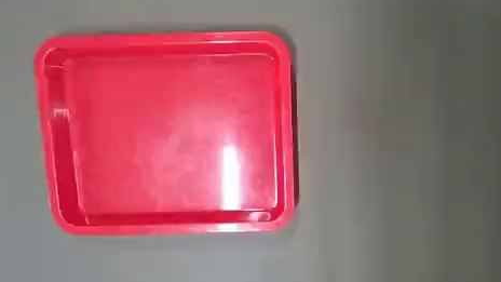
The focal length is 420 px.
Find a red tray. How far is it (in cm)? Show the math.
Position in the image: (166, 128)
Edges: (42, 137), (291, 129)
Apparent span = sqrt((291 - 42)^2 + (137 - 129)^2) = 249 px
Actual span: about 34.3 cm
Depth = focal length * actual span / apparent span = 420 * 34.3 / 249 = 57.9 cm
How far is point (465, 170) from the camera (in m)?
0.600
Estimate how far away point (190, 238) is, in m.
0.612
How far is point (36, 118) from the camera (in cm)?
58.7
